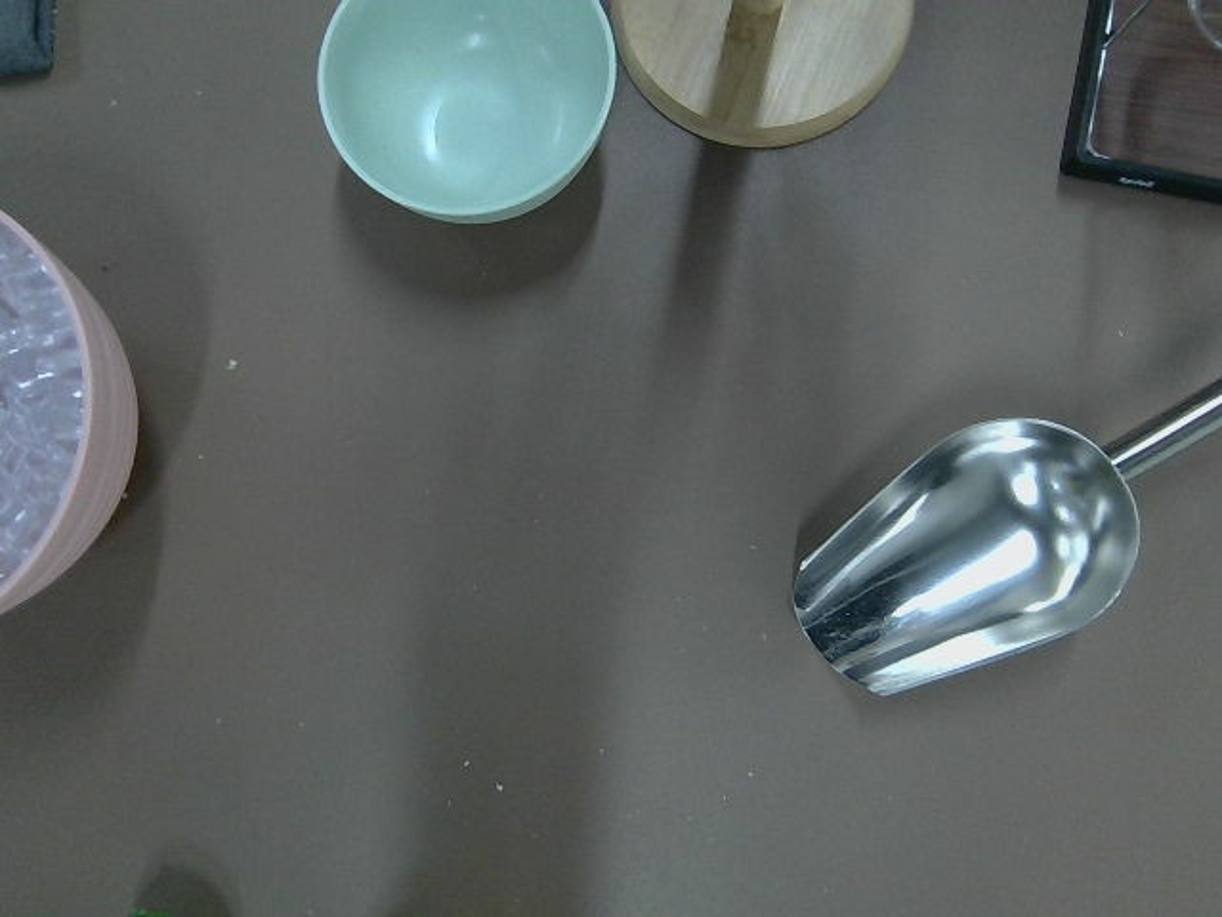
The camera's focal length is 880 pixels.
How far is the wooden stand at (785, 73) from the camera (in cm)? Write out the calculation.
Actual size ≈ 12.9 cm
Edge pixels: (629, 73), (890, 73)
Apparent size = 890 - 629 = 261 px
Distance from the camera = focal length * actual size / apparent size = 880 * 12.9 / 261 = 43.5 cm
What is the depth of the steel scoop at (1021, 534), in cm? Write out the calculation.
Actual size ≈ 9.7 cm
Edge pixels: (982, 422), (1057, 635)
Apparent size = sqrt((1057 - 982)^2 + (635 - 422)^2) = 226 px
Distance from the camera = focal length * actual size / apparent size = 880 * 9.7 / 226 = 37.8 cm
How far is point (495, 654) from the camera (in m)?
0.423
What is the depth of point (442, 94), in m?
0.439
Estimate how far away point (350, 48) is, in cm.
40.9
